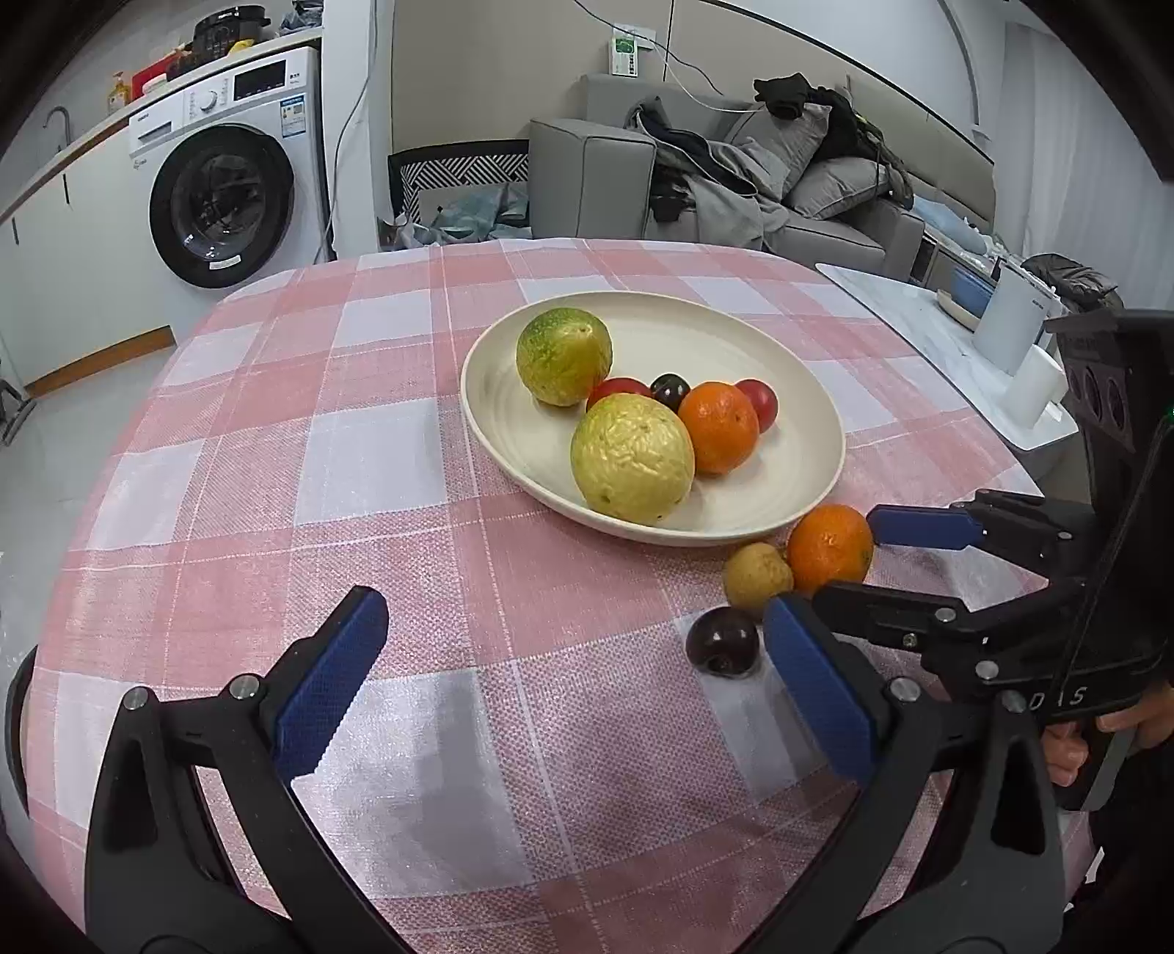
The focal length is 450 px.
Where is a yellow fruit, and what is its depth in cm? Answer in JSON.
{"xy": [632, 459], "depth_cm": 15.2}
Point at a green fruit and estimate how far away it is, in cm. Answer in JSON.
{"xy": [563, 357], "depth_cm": 19.9}
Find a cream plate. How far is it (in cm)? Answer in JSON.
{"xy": [767, 346], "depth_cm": 26.3}
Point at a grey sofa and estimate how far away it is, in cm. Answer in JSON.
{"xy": [593, 183], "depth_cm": 91.2}
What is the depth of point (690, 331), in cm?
28.6
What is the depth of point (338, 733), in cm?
11.4
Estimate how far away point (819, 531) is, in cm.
14.8
